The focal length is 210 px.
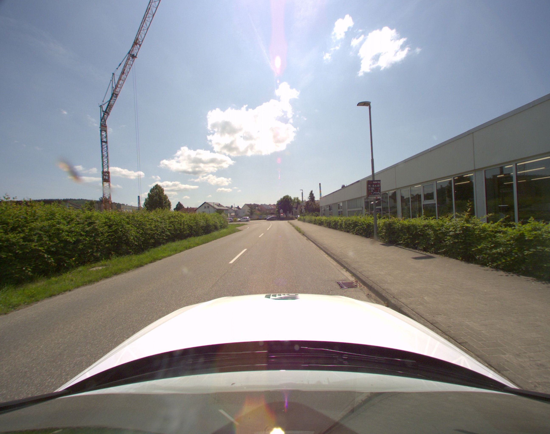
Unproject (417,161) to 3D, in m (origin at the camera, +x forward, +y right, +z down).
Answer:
(10.93, 7.35, -2.84)

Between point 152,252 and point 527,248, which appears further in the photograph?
point 152,252

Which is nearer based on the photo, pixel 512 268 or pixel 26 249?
pixel 512 268

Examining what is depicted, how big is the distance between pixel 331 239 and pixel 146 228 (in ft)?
33.5

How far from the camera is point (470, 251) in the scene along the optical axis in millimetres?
5162

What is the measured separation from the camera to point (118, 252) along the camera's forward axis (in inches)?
371

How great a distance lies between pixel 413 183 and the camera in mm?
11364

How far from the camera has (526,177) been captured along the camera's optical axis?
581 inches

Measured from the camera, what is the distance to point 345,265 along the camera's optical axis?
5.75 metres

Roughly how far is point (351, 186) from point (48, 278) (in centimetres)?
2144

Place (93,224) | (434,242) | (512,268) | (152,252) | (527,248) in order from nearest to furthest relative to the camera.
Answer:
(527,248), (512,268), (434,242), (93,224), (152,252)

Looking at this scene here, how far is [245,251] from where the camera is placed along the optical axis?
361 inches

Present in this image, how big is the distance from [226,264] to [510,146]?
9787 millimetres

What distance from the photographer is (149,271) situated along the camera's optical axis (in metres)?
6.74

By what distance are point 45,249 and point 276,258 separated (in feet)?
22.9

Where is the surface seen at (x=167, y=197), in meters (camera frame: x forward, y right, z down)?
(56.30, -30.42, -4.99)

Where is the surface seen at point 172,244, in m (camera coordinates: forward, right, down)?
(13.05, -6.73, 1.76)

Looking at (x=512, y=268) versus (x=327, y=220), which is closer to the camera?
(x=512, y=268)

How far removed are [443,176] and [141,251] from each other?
51.1 feet

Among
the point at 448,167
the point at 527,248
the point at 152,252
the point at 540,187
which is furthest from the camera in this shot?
the point at 540,187

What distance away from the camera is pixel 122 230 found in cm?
926

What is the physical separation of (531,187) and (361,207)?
14784 millimetres

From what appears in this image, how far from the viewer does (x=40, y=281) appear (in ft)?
19.1
